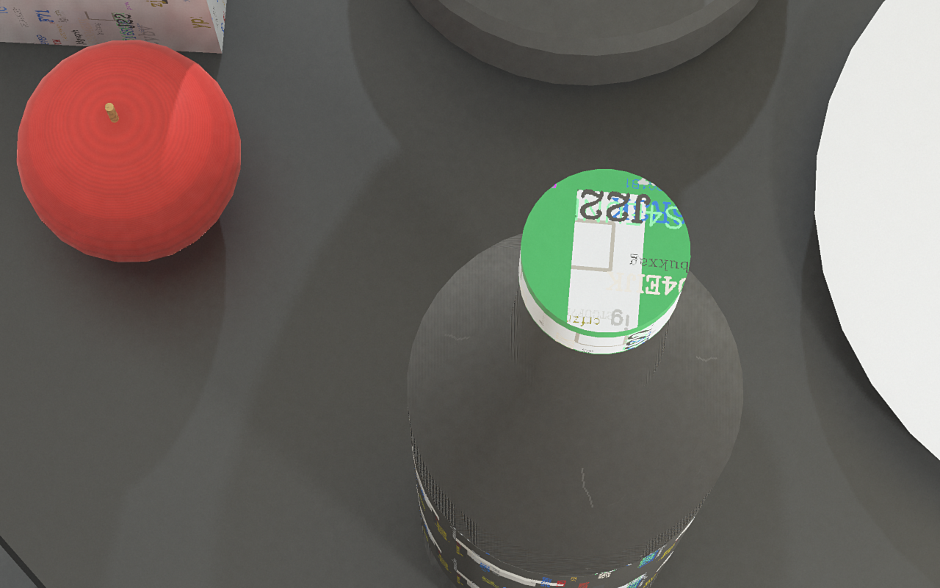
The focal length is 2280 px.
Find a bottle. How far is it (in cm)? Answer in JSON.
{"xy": [572, 396], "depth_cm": 45.1}
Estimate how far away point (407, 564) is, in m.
0.691
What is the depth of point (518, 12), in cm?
69.8
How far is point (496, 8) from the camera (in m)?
0.698
